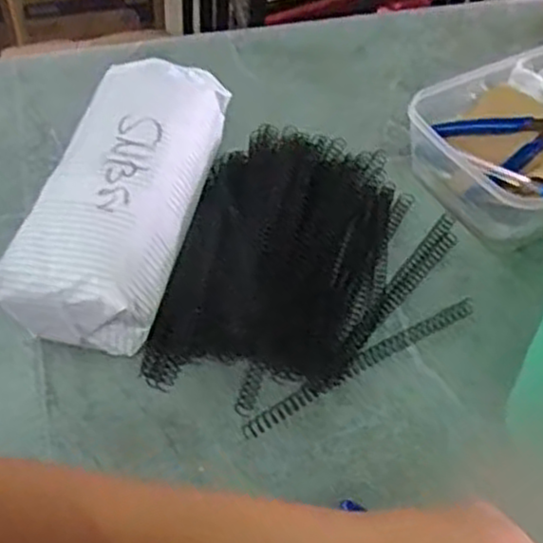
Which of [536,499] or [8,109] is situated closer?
[536,499]

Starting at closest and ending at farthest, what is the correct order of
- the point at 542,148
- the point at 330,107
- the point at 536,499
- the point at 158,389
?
the point at 536,499 → the point at 158,389 → the point at 542,148 → the point at 330,107

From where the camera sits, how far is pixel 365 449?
1.695 ft

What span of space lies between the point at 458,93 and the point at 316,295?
0.799 ft

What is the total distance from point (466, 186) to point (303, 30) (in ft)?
1.024

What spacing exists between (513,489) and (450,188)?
0.936 ft

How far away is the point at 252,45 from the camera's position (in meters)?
0.862

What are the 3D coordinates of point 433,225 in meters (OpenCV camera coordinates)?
(0.140, -0.039, 0.669)

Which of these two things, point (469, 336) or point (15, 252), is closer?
point (15, 252)

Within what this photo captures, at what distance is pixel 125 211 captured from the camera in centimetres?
54.9

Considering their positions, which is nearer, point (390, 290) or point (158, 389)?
point (158, 389)

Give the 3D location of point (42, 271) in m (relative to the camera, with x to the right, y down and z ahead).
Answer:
(-0.155, 0.000, 0.513)

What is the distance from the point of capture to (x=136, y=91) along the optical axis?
0.631 meters

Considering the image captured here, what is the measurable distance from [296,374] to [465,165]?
251 mm

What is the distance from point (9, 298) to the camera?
0.520 metres

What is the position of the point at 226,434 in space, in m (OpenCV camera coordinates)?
(-0.031, 0.112, 0.517)

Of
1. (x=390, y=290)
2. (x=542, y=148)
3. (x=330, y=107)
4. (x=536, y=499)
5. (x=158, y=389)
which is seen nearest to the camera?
(x=536, y=499)

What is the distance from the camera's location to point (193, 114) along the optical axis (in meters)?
0.624

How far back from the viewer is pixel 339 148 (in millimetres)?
677

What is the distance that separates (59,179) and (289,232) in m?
0.180

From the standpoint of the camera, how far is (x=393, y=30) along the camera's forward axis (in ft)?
2.885

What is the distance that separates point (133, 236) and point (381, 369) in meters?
0.204

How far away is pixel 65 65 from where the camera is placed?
78.1 centimetres
